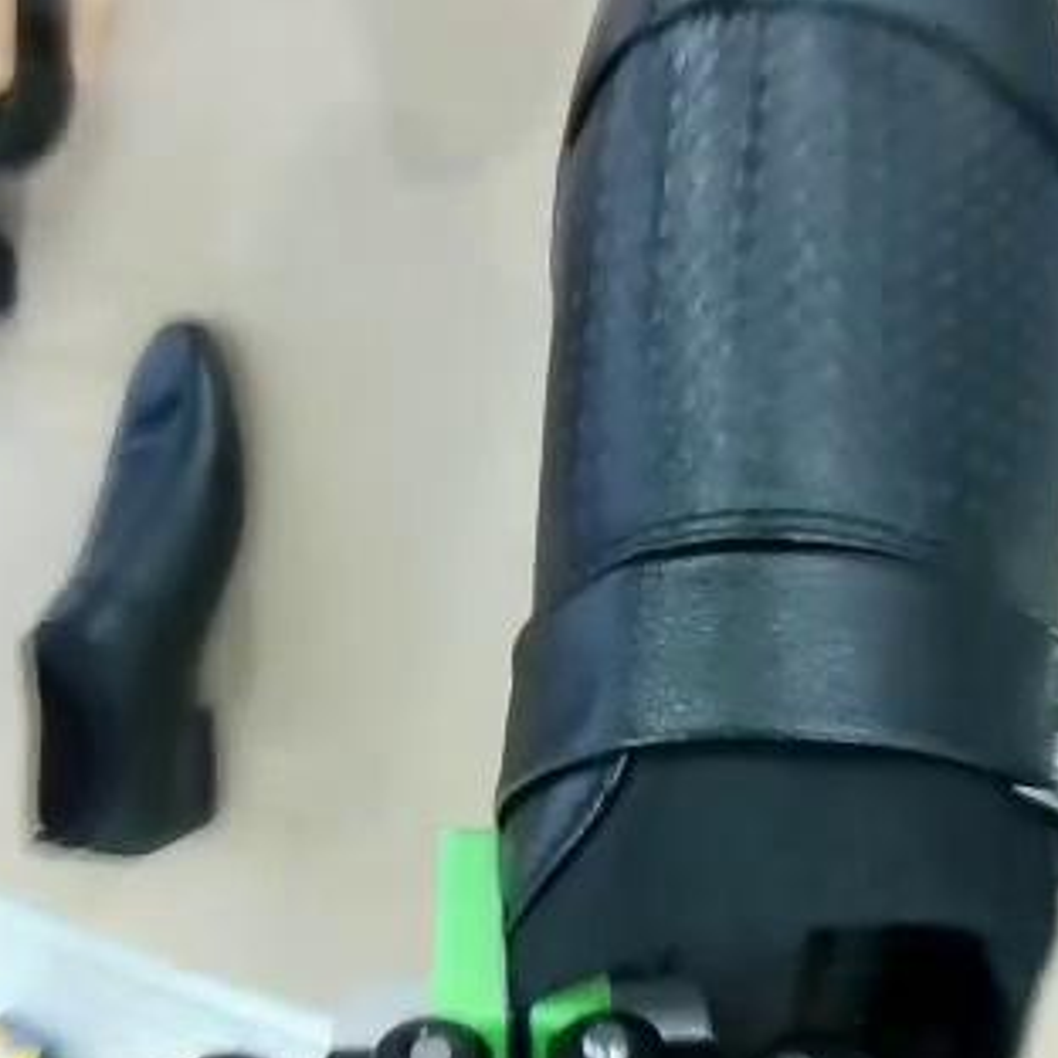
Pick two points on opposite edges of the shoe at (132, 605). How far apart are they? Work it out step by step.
Real span ≈ 25.8 cm
Opposite edges: (108, 853), (160, 334)
Span in the image = √((160 - 108)² + (853 - 334)²) = 522 px
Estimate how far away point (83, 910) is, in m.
0.696
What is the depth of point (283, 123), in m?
0.581
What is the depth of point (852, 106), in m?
0.130
